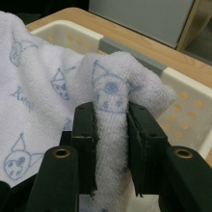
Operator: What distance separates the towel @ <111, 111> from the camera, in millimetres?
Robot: Its depth is about 91 mm.
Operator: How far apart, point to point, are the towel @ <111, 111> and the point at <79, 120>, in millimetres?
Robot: Looks like 15 mm.
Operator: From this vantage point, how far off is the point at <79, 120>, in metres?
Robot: I'd say 0.084 m.
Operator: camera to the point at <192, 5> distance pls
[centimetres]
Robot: I'd say 117.4 cm.
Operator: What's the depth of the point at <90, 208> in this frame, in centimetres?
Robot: The depth is 8.0 cm.
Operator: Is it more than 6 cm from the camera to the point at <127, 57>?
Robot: Yes
